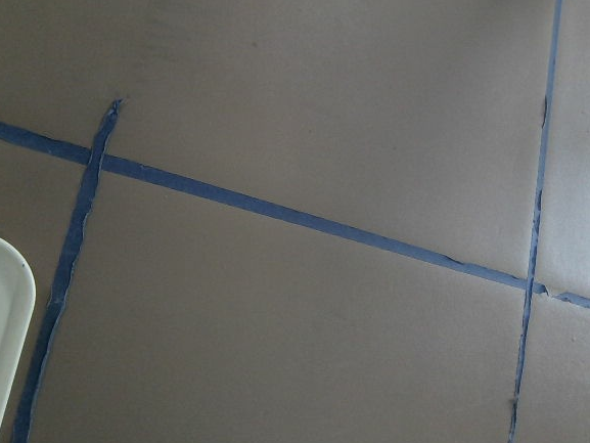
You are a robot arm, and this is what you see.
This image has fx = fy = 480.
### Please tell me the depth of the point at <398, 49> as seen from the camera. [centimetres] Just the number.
39.8

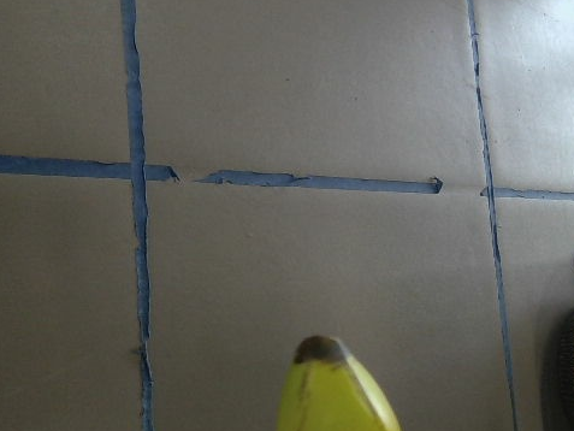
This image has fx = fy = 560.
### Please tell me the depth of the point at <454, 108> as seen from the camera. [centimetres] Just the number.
57.3

